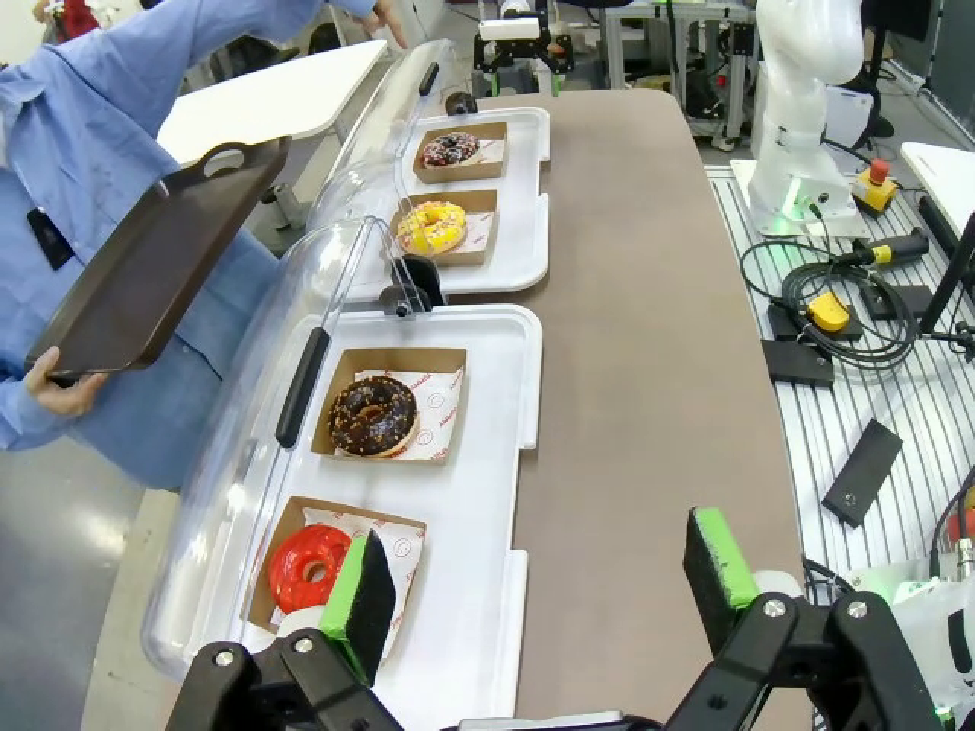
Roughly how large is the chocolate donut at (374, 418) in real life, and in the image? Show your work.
Real size ≈ 9.3 cm
Edge pixels: (329, 416), (418, 416)
Apparent size = 418 - 329 = 89 px
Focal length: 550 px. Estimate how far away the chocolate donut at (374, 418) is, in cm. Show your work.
Distance from the camera = focal length * real size / apparent size = 550 * 9.3 / 89 = 57.5 cm
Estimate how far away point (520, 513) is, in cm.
49.0
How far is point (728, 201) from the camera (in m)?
0.930
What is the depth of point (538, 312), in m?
0.631
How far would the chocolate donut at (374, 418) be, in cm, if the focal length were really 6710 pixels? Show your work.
Distance from the camera = focal length * real size / apparent size = 6710 * 9.3 / 89 = 701.2 cm
